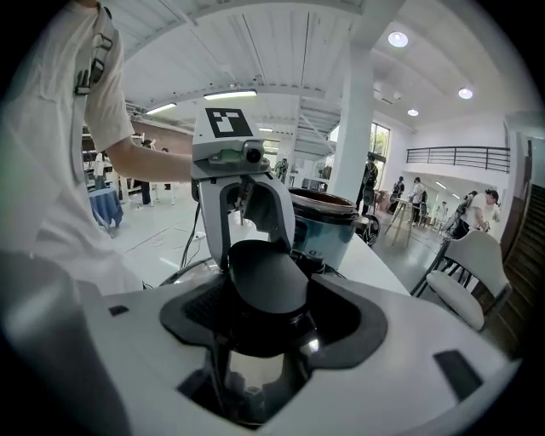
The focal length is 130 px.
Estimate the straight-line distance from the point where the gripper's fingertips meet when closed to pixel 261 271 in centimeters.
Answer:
2.4

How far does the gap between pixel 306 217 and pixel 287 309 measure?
22.2cm

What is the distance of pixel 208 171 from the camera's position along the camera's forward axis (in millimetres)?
133

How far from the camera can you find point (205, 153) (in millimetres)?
129

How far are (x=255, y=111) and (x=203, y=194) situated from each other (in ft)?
15.438

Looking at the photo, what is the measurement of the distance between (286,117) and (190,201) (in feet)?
12.921

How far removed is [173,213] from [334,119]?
323.5cm

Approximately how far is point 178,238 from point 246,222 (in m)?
1.221

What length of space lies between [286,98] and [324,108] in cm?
215.9

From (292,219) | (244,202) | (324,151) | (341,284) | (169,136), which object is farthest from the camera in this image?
(169,136)

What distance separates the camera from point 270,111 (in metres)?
3.387

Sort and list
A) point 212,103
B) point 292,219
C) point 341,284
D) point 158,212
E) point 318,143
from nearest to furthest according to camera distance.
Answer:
point 341,284, point 292,219, point 318,143, point 158,212, point 212,103

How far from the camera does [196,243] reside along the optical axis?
1535 millimetres

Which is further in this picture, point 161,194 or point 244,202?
point 161,194

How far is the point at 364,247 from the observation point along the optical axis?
0.548m

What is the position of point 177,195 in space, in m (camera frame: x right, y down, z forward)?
(-2.814, -0.537, 3.322)

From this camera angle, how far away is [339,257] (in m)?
0.305

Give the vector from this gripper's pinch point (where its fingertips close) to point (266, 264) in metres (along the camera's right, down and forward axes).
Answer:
(0.003, -0.015, -0.014)

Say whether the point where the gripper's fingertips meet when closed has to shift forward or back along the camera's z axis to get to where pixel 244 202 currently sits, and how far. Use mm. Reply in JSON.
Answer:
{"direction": "forward", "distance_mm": 83}

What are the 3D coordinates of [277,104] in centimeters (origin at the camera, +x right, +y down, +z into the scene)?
(15.2, -302.1, 292.2)

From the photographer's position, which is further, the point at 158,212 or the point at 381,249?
the point at 158,212

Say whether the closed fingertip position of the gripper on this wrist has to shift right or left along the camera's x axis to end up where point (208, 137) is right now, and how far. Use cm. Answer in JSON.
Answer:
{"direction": "left", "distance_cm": 6.1}

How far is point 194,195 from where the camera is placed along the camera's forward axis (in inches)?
6.35

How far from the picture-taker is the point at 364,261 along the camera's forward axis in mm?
442

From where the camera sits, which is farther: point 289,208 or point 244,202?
point 244,202

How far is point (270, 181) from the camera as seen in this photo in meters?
0.164

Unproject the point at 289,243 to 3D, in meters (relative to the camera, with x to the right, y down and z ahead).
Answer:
(0.019, 0.032, 0.135)
